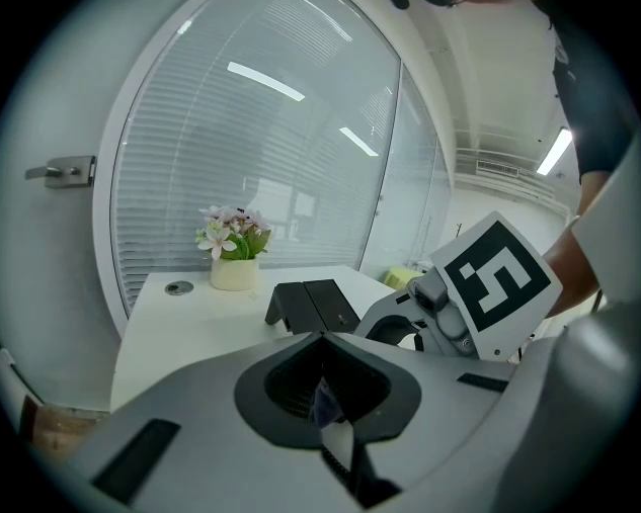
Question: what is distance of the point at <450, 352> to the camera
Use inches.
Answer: 3.4 inches.

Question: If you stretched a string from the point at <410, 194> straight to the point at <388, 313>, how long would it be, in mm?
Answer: 1277 millimeters.

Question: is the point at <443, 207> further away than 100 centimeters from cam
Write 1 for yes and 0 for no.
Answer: 1

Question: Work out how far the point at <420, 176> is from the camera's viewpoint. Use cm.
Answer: 114.2 centimeters.

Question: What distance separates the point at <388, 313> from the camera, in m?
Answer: 0.143 meters.

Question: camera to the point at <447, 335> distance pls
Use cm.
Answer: 8.8 centimeters.

